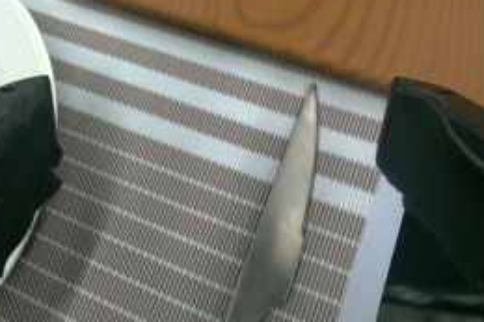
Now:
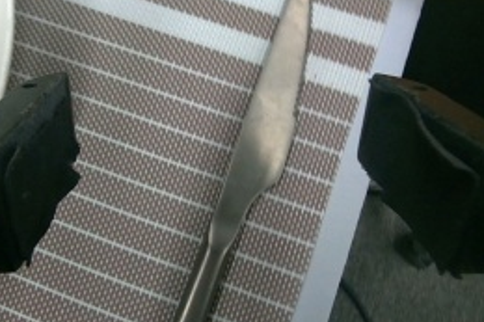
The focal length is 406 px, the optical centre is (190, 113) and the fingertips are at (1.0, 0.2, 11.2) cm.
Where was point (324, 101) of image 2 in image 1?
[332, 220]
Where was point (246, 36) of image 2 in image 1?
[258, 156]
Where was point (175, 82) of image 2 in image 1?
[193, 197]
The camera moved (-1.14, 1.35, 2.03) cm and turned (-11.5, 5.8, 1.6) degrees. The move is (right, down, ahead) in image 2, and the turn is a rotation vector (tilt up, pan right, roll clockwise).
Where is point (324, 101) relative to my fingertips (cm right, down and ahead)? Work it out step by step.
Same point in image 1: (332, 220)
Lens distortion: small
Corrected for the turn = (332, 220) rotated by (11.5, -5.8, -1.6) degrees = (285, 131)
Shift in x = 285 - 324 = -39 px
Pixels from centre = 285 - 190 = 95 px
Depth = (focal length · move right - pixels from centre · move ahead) / shift = (406 · (-1.14) - 95 · 2.03) / (-39) = (-462.84 - 192.85) / (-39) = -655.69 / (-39) = 16.8 cm
Right of the camera = (x - centre x) · depth / focal length = (324 - 190) · 16.8 / 406 = 5.5 cm
Down from the camera = (y - centre y) · depth / focal length = (101 - 113) · 16.8 / 406 = -0.5 cm
Offset = (right, down, depth) - fingertips = (5.5, -0.5, 16.8) - (1.0, 0.2, 11.2) = (4.5, -0.7, 5.6) cm
Between the fingers? no
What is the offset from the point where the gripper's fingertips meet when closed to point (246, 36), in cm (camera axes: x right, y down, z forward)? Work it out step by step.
Same point in image 1: (258, 156)
Lens distortion: small
Corrected for the turn = (258, 156) rotated by (11.5, -5.8, -1.6) degrees = (216, 73)
Shift in y = 73 - 36 = 37 px
Pixels from centre = 73 - 113 = -40 px
Depth = (focal length · move down - pixels from centre · move ahead) / shift = (406 · 1.35 - (-40) · 2.03) / 37 = (548.1 - (-81.2)) / 37 = 629.3 / 37 = 17.0 cm
Right of the camera = (x - centre x) · depth / focal length = (246 - 190) · 17.0 / 406 = 2.3 cm
Down from the camera = (y - centre y) · depth / focal length = (36 - 113) · 17.0 / 406 = -3.2 cm
Offset = (right, down, depth) - fingertips = (2.3, -3.2, 17.0) - (1.0, 0.2, 11.2) = (1.3, -3.4, 5.8) cm
Between the fingers? no
